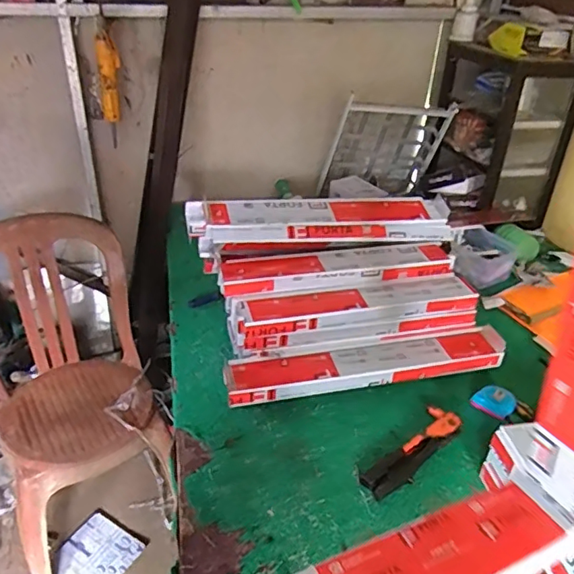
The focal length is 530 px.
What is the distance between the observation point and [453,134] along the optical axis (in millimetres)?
1868

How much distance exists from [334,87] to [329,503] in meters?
1.480

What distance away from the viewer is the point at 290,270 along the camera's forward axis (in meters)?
1.149

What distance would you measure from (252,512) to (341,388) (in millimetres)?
314

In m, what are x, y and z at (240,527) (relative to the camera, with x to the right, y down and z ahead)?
(-0.073, 0.382, 0.844)

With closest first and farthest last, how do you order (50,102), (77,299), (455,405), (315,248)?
(455,405)
(315,248)
(50,102)
(77,299)

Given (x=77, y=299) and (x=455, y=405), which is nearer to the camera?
(x=455, y=405)

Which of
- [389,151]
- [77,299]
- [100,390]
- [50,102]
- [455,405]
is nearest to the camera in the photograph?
[455,405]

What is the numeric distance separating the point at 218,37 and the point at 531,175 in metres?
1.055

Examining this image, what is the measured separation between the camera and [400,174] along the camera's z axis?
1.983m

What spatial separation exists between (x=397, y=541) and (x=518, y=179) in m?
1.397

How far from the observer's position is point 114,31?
1512 millimetres

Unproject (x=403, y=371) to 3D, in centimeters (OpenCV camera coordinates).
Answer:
(24.2, 17.6, 110.4)

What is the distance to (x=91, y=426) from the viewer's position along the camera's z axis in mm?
1267

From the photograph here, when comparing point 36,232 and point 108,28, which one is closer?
point 36,232

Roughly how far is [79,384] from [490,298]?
109.8 centimetres

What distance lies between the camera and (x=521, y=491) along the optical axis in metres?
0.579

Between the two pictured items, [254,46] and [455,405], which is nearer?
[455,405]

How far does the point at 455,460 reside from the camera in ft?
3.196

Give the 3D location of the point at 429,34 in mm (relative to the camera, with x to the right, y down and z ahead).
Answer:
(490, -867, 1823)

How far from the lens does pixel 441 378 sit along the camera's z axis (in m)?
1.131

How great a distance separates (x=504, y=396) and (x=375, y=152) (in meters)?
1.097

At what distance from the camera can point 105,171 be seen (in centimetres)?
174.4
